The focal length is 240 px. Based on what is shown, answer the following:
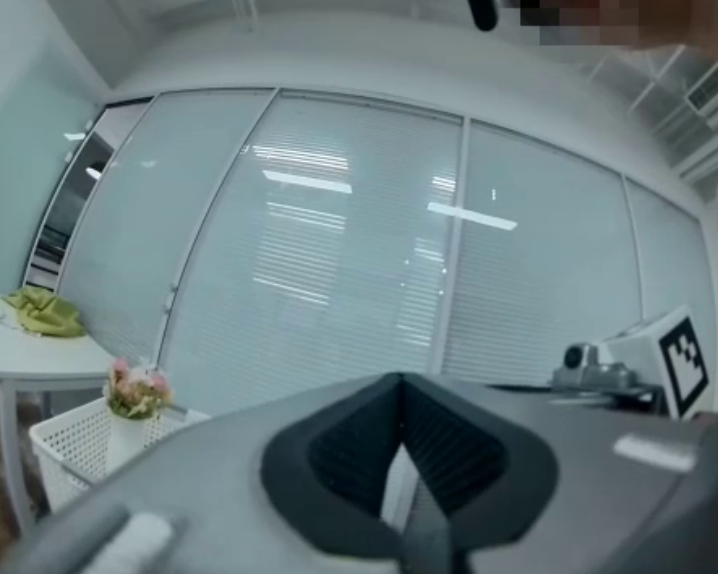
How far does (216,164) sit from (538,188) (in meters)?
1.651

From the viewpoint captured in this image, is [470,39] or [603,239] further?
[470,39]

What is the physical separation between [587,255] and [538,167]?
0.518 m

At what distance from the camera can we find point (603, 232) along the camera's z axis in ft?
2.881

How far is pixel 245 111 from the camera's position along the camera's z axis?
1.154m

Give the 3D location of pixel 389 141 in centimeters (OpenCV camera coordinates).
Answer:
(13.9, -70.7, 105.3)

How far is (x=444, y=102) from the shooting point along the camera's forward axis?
41.83 inches

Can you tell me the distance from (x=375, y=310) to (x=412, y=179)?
604mm

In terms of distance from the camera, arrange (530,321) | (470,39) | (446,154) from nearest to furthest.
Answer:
(530,321) → (446,154) → (470,39)

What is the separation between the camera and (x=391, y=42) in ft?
3.911

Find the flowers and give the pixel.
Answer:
[138,388]

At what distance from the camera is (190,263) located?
100.8cm

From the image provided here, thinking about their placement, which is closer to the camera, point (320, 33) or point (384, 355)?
point (384, 355)

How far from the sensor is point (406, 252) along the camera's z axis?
948 millimetres

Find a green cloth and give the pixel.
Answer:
[42, 313]

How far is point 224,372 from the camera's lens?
92.4 centimetres

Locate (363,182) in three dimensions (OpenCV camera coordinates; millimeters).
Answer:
(16, -464, 1019)

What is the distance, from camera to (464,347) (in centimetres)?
86.1

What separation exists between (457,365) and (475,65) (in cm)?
183.5
